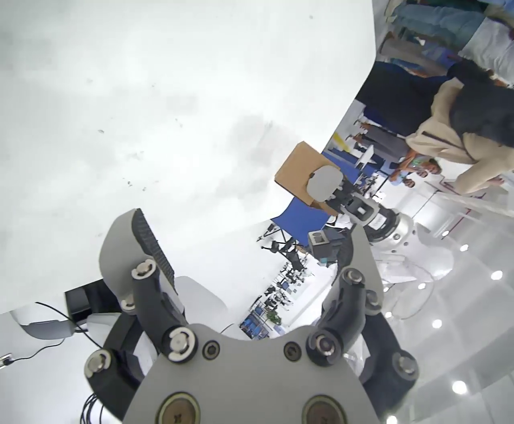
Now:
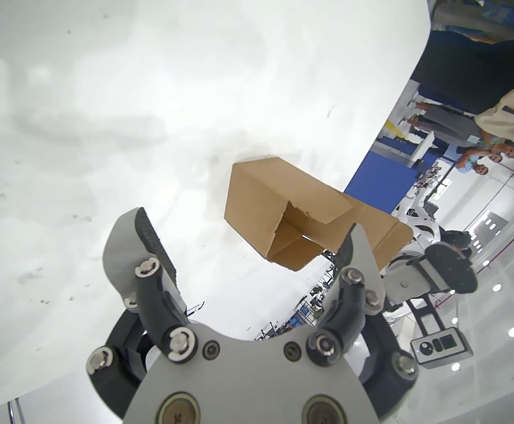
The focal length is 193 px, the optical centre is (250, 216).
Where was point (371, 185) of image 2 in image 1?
hidden
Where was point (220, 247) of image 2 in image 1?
[229, 187]
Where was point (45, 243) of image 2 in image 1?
[152, 131]
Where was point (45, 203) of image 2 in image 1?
[166, 102]
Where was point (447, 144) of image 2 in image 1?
[383, 160]
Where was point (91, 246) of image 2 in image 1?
[171, 146]
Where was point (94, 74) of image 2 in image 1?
[216, 36]
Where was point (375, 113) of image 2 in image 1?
[334, 112]
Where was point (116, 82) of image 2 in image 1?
[222, 43]
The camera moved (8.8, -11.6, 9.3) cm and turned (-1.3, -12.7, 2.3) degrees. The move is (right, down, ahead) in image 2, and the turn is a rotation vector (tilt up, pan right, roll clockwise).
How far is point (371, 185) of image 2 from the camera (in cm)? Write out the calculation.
In image 1: hidden, so can't triangulate
Depth by eye ≈ 98.4 cm
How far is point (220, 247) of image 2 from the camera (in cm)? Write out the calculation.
In image 1: (229, 187)
Lens distortion: small
Corrected for the turn = (229, 187) rotated by (1.3, 12.7, -2.3) degrees = (271, 183)
Shift in y = 183 - 247 = -64 px
Pixels from centre = 183 - 216 = -33 px
Depth = (focal length × move down - pixels from centre × move ahead) / shift = (193 × (-11.6) - (-33) × 9.3) / (-64) = (-2238.8 - (-306.9)) / (-64) = -1931.9 / (-64) = 30.2 cm
